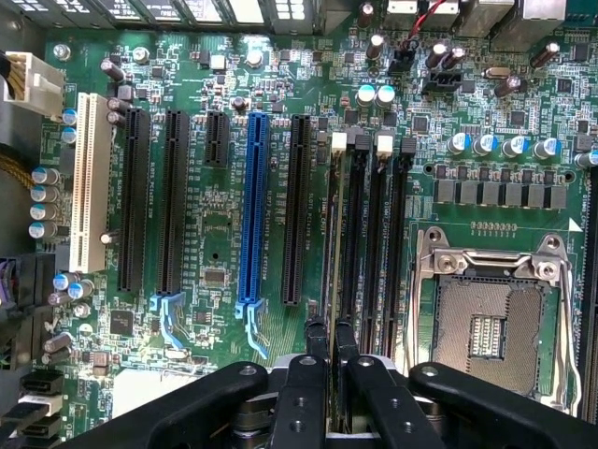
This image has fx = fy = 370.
**Question:** What's the distance to the spot at pixel (35, 336) from the camera position, in centimeters?
**Answer:** 17.8 cm

**Question:** In terms of distance to the camera, which is greater: the spot at pixel (541, 19) or the spot at pixel (566, 327)?
**Answer:** the spot at pixel (566, 327)

**Question:** Between the spot at pixel (80, 79) and the spot at pixel (408, 40), which is nearer the lens?
**Answer:** the spot at pixel (408, 40)

